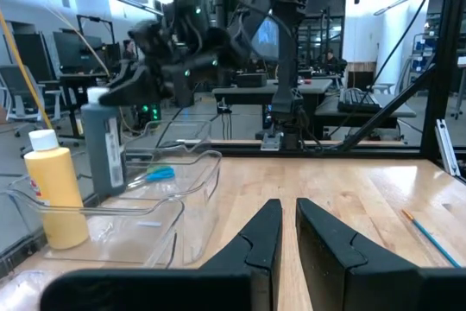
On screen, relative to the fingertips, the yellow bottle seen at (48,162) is higher.
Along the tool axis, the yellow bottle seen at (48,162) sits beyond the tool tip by 0.23 m.
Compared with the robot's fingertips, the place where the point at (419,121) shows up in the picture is higher.
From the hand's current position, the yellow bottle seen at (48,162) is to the left.
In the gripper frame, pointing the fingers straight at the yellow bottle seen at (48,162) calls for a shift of 0.28 m to the left and 0.07 m down.
